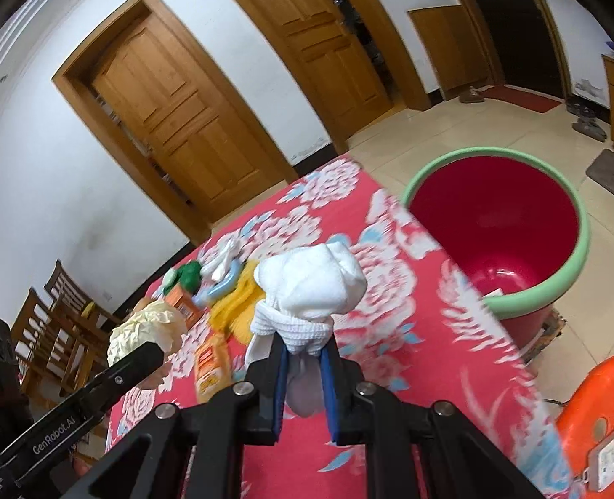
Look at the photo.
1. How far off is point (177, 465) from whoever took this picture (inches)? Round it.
2 in
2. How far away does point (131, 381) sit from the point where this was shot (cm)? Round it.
11 cm
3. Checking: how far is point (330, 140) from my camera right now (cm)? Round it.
183 cm
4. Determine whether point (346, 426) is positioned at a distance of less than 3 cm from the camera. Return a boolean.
false
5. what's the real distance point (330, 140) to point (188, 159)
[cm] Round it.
115 cm
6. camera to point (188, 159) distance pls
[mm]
1897 mm
